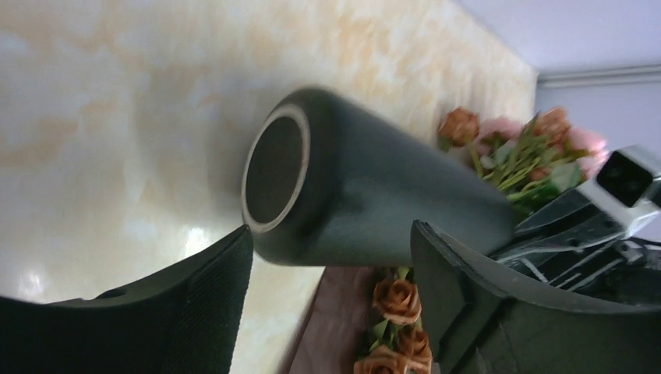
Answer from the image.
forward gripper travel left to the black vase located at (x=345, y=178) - 1.9 cm.
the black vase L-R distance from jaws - Right by 0.4 cm.
